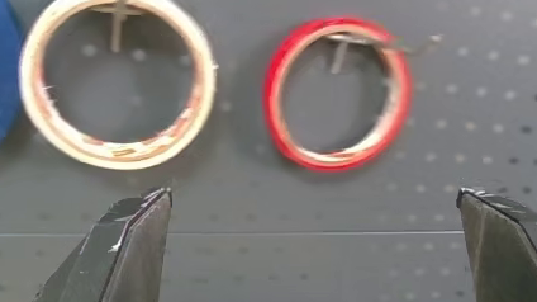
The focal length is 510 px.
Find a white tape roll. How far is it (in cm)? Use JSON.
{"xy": [146, 152], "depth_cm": 26.5}
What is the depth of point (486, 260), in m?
0.111
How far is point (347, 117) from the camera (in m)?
0.316
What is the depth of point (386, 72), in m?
0.307
